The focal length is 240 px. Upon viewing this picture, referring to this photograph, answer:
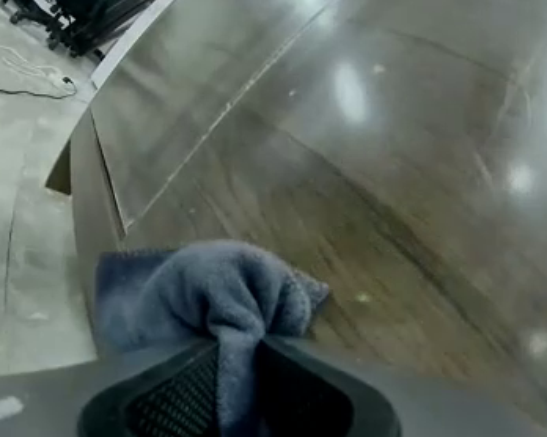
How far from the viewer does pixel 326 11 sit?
144 millimetres

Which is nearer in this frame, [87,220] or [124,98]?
[87,220]

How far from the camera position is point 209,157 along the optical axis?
0.149m

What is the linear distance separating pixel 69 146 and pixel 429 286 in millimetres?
563

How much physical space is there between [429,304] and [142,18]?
2.001 meters

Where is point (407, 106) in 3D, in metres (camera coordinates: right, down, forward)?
(0.065, -0.053, 0.100)

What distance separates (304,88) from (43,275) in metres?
0.417

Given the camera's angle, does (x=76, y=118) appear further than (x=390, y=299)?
Yes

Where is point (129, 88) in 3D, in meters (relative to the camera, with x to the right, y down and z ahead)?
(-0.194, -0.182, 0.263)

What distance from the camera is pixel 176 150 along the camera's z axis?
17.0cm

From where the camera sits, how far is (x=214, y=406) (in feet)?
0.273

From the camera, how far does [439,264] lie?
8.0 cm

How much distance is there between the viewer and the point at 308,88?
128 millimetres

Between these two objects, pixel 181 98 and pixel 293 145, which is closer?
pixel 293 145

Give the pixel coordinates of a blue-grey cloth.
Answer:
(201, 288)

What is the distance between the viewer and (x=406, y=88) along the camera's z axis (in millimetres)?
103

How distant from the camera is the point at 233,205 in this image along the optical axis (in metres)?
0.129

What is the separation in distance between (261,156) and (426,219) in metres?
0.088
